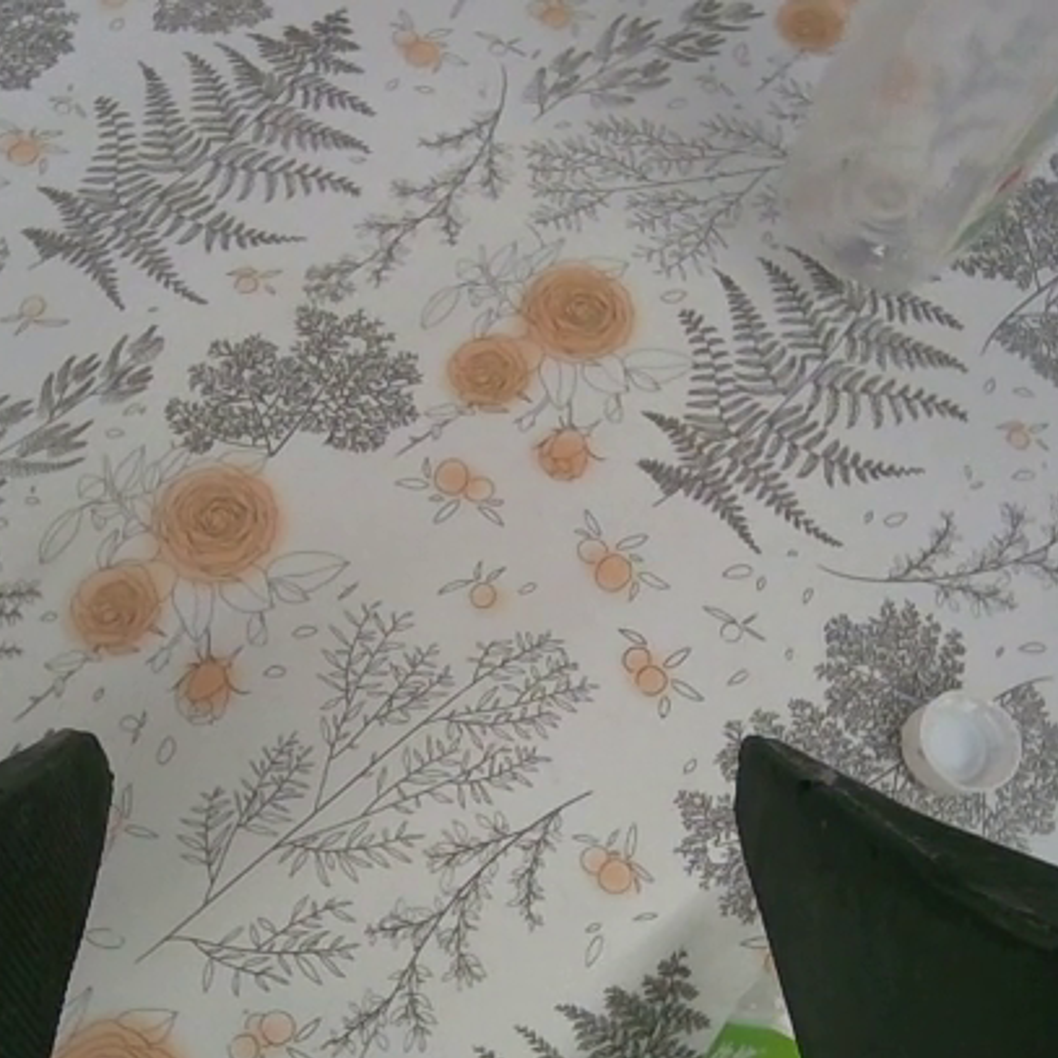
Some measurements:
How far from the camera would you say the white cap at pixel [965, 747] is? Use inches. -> The depth is 12.1 in.
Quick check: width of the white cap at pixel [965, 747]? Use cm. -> It's about 3.5 cm across.
